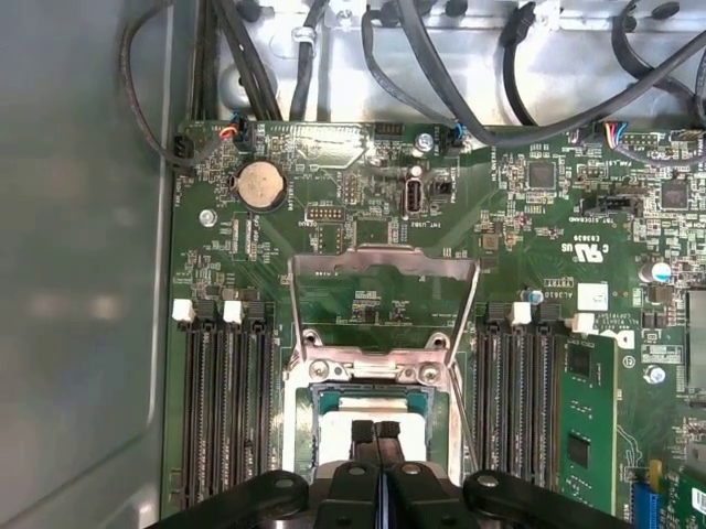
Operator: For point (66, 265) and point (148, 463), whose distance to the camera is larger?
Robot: Point (148, 463).
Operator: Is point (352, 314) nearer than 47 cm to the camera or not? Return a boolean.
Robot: True
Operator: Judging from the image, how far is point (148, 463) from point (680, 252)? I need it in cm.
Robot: 24.4 cm.
